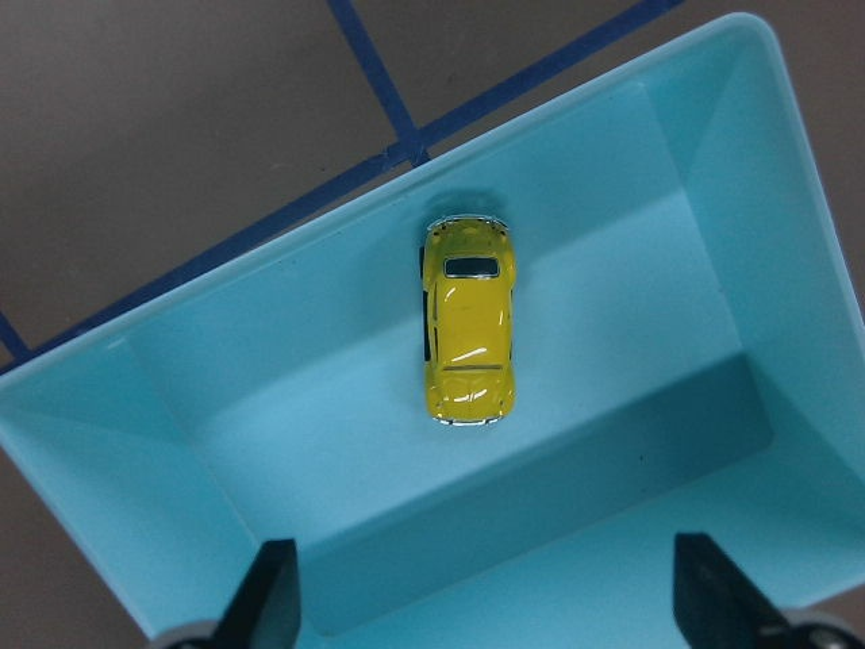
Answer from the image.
2 cm: is the yellow beetle car wider than that?
yes
Longest side of the yellow beetle car — how long?
about 10.9 cm
Compute the depth of the yellow beetle car in camera coordinates.
about 29.8 cm
